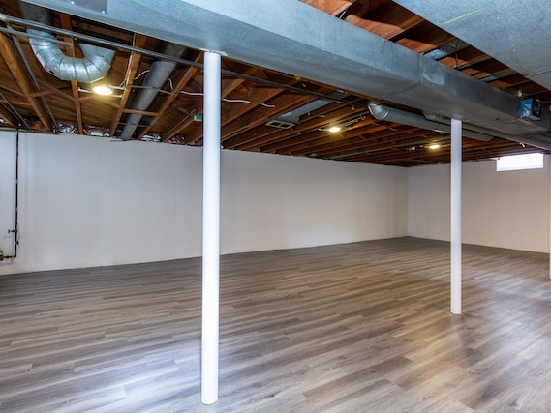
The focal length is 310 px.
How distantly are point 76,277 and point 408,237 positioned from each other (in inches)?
359

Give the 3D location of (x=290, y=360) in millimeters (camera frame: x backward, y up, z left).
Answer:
(-2350, -1185, -111)

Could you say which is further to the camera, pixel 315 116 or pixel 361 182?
pixel 361 182

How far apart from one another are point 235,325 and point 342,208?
6339mm

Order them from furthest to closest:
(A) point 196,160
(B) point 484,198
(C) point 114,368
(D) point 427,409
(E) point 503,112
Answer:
(B) point 484,198 → (A) point 196,160 → (E) point 503,112 → (C) point 114,368 → (D) point 427,409

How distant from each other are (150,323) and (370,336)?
83.5 inches

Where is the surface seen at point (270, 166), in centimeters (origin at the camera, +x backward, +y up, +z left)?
(-755, 98, 12)

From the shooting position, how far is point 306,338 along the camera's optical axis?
8.98 ft

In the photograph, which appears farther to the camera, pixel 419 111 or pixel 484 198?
pixel 484 198

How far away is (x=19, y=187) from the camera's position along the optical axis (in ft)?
16.4

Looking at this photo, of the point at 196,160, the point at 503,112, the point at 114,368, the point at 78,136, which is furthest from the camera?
the point at 196,160

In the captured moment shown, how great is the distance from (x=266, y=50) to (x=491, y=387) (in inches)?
101

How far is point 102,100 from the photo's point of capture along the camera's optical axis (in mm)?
3628

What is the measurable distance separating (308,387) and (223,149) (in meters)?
5.52

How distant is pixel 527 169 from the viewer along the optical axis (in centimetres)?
749

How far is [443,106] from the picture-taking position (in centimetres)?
274

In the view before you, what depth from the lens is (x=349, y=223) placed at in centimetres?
894

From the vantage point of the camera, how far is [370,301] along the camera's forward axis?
3743mm

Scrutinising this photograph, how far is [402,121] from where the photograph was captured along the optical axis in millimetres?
3609

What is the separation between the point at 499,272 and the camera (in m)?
5.26

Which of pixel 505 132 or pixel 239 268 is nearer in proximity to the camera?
pixel 505 132

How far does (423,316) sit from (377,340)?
2.91 ft

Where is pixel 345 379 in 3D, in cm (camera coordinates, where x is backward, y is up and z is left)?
(-209, -119, -48)
